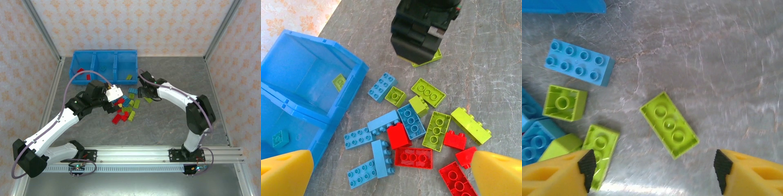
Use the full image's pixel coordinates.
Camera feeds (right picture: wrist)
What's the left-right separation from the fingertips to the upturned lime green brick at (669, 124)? 0.7 in right, roughly.
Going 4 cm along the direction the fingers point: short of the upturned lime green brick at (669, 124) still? Yes
